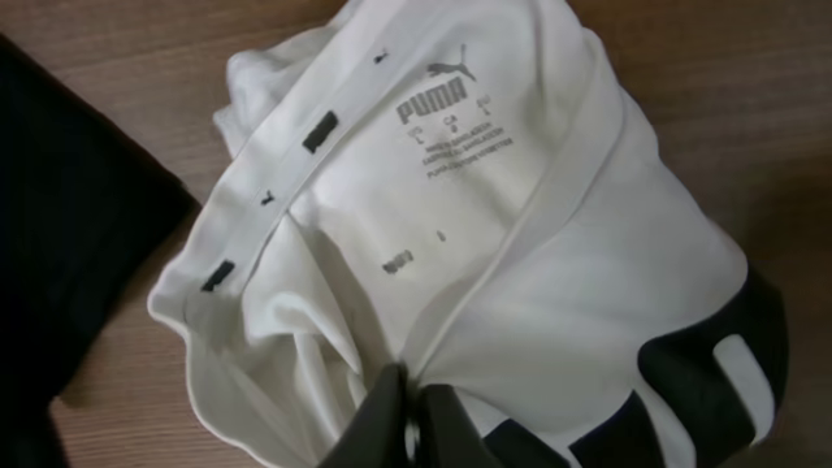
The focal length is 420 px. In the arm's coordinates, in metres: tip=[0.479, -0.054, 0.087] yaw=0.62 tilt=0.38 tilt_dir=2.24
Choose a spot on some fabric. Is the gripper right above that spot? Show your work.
Fabric: pixel (94, 203)
Where the gripper would land: (419, 294)
Error right in the image ~ -0.137 m
Error up in the image ~ 0.040 m
Image right, in the arm's axes = (cos(yaw), sin(yaw)) = (cos(0.62), sin(0.62)) = (0.814, 0.581)
Image up, in the arm's axes = (-sin(yaw), cos(yaw)) = (-0.581, 0.814)
Move = error right * image right + error up * image up = -0.137 * (0.814, 0.581) + 0.040 * (-0.581, 0.814) = (-0.135, -0.047) m
Goal = tip + move = (0.479, -0.054) + (-0.135, -0.047) = (0.344, -0.101) m
Distance to move = sqrt((-0.135)**2 + (-0.047)**2) = 0.143 m
Lined up (within 0.02 m)? 0.143 >= 0.02, so no
